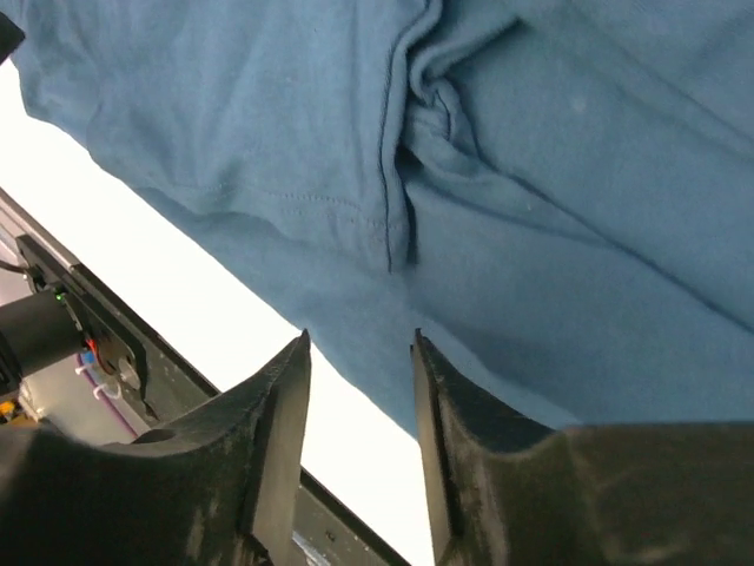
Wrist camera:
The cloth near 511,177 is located 6.9 cm from the end effector's fingertips.
